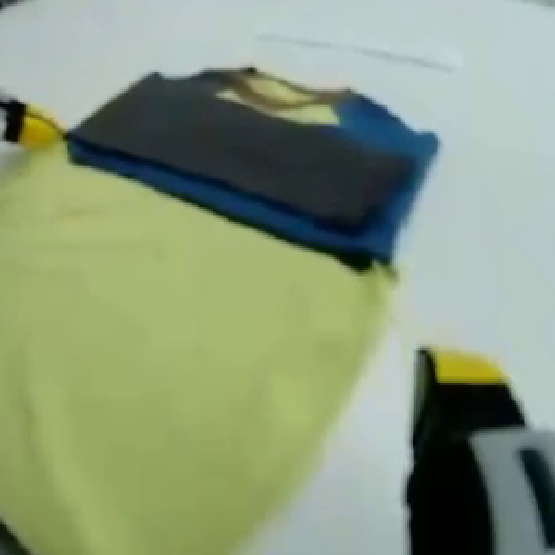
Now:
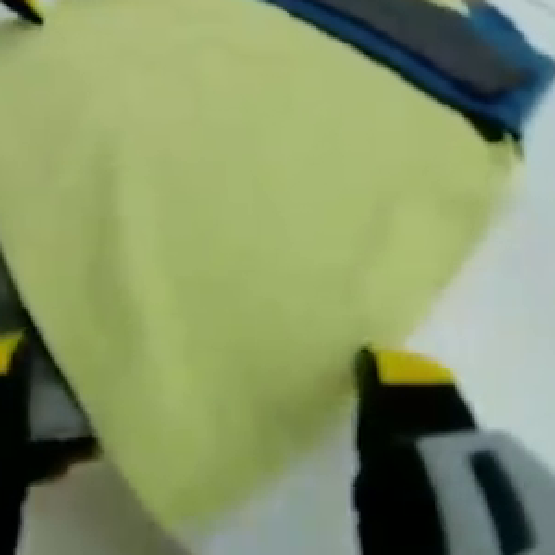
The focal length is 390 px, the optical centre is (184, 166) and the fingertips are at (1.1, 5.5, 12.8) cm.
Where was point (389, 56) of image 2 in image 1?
[250, 215]
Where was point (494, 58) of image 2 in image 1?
[363, 168]
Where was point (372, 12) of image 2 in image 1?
[232, 164]
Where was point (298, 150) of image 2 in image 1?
[171, 346]
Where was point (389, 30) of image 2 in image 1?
[249, 183]
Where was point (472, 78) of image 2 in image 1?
[337, 210]
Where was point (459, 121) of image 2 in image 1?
[328, 261]
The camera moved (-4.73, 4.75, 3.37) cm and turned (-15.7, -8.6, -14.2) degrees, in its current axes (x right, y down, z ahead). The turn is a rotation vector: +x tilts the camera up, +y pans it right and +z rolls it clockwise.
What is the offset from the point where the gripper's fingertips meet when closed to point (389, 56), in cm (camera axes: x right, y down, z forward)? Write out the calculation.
Same point in image 1: (250, 215)
Lens distortion: too large to triangulate
Depth by eye ≈ 21.6 cm
Right of the camera ≈ 13.0 cm
Down from the camera ≈ -7.0 cm
Offset = (right, down, depth) - fingertips = (13.0, -7.0, 21.6) - (1.1, 5.5, 12.8) = (11.9, -12.5, 8.8) cm
Is that point where the fingertips would close? no
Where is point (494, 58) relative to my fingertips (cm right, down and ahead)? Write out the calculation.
Same point in image 1: (363, 168)
Lens distortion: too large to triangulate
Depth by eye ≈ 20.6 cm
Right of the camera ≈ 22.3 cm
Down from the camera ≈ -7.8 cm
Offset = (right, down, depth) - fingertips = (22.3, -7.8, 20.6) - (1.1, 5.5, 12.8) = (21.2, -13.3, 7.8) cm
Is that point where the fingertips would close? no
